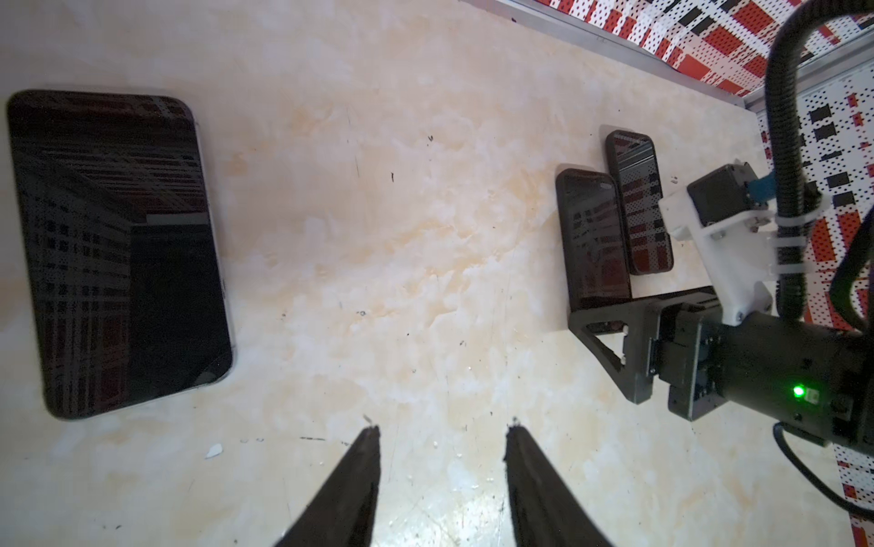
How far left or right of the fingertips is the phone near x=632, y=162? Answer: Right: 8.5 in.
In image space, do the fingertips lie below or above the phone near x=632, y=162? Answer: Below.
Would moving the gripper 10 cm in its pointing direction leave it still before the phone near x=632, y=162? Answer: Yes.
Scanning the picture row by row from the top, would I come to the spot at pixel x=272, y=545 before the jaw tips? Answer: No.
